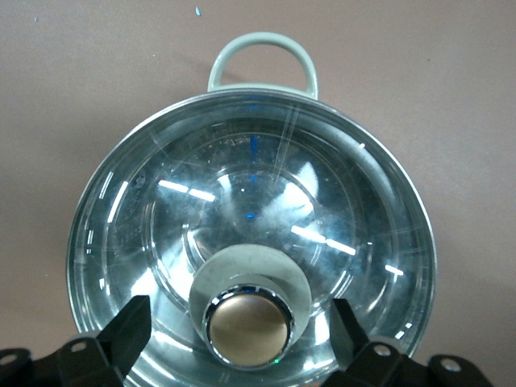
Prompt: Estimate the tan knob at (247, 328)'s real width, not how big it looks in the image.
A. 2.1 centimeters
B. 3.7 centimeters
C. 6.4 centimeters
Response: B

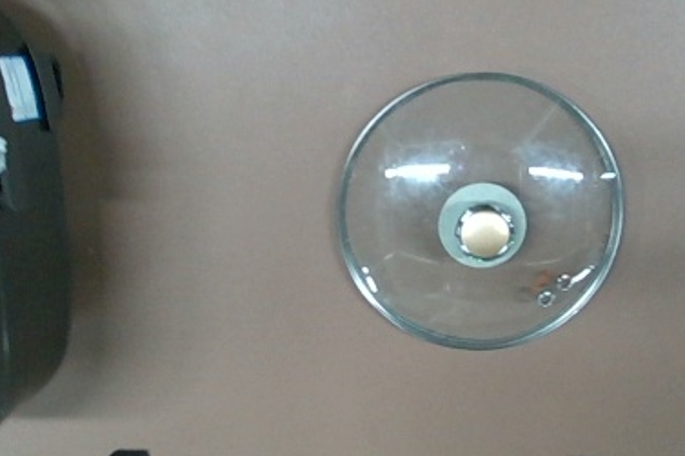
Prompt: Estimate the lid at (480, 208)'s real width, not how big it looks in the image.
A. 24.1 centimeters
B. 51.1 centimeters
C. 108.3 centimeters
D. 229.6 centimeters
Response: A

